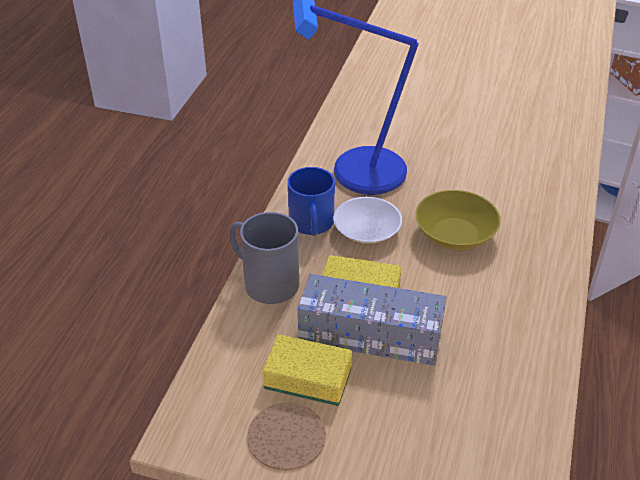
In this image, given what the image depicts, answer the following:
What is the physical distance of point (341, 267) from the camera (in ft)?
4.12

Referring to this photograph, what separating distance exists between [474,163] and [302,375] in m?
0.59

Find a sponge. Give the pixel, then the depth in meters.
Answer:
(307, 369), 1.117 meters

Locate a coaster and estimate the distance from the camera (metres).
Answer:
[286,436], 1.080 metres

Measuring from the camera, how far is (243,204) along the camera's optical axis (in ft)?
9.32

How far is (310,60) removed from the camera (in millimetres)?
3526

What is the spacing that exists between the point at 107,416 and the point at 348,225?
1128 mm

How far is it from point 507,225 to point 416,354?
33.5 centimetres

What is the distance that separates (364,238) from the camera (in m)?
1.36

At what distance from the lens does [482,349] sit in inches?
46.90

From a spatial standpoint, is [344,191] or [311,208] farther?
[344,191]

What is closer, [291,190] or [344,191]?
[291,190]

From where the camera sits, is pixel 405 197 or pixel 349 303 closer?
pixel 349 303

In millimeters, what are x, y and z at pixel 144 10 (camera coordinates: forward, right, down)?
(2909, -598, -782)

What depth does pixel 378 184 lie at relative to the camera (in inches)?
56.53

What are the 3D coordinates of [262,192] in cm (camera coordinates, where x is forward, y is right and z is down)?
(288.6, -19.4, -16.1)

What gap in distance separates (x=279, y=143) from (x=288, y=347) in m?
2.01

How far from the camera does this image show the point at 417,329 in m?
1.13

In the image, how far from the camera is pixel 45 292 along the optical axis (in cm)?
253.8
